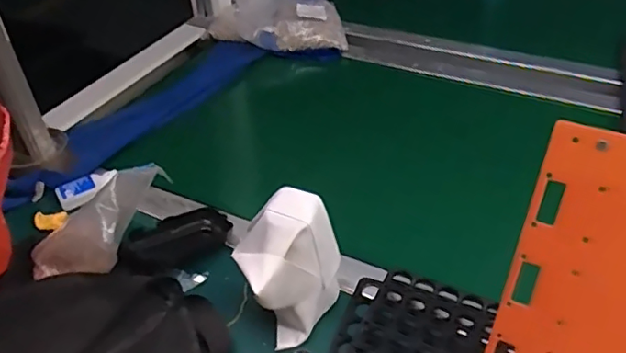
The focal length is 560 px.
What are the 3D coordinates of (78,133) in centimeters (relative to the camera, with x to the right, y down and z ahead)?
(-32.6, -5.9, 77.8)

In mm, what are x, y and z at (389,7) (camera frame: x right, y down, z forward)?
(177, -389, 1291)

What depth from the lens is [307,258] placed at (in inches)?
19.54

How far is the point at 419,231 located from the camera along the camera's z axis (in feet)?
3.697

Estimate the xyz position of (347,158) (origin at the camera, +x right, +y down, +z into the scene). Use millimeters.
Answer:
(68, -35, 1107)

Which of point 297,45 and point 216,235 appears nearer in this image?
point 216,235

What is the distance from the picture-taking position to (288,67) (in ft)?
3.179

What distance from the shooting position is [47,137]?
736mm

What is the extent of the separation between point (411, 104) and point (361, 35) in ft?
0.495

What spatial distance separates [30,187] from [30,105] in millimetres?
104

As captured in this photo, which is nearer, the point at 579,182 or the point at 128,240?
the point at 579,182

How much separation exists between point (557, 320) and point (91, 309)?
398mm

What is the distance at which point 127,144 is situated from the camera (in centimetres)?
78.6

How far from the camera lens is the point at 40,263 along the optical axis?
1.901ft

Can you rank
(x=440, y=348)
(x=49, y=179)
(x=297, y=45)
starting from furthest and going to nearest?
(x=297, y=45)
(x=49, y=179)
(x=440, y=348)

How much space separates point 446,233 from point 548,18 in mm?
597

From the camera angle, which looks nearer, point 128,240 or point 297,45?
point 128,240

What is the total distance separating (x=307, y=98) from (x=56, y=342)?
0.637 m

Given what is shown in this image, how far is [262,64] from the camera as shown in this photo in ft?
3.142

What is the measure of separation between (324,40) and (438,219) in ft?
1.349

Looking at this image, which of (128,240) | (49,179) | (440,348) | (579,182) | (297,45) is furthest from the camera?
(297,45)

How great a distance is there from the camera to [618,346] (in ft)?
1.232

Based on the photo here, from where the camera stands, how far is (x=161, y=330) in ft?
1.657
